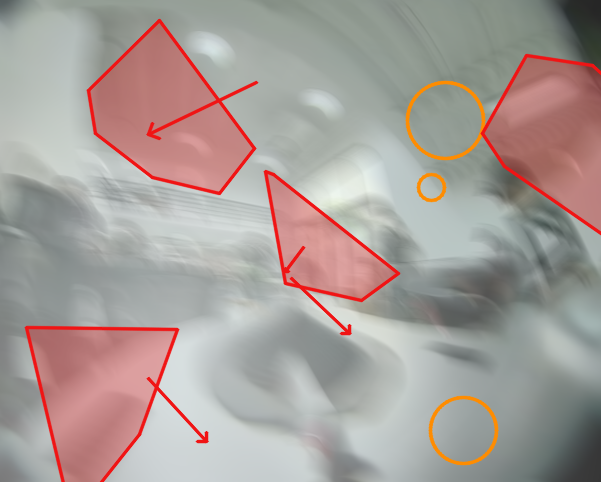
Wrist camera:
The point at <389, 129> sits 1.42 m from the camera.
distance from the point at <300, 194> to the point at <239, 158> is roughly 2.66 m
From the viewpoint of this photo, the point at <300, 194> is 5.98 m away.
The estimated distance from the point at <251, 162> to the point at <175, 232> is 3.58 m.
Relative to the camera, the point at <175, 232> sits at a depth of 4.22 m.
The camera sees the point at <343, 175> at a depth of 4.84 m.
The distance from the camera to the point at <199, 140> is 3.52 m.
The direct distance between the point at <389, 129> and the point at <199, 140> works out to 4.66 m.
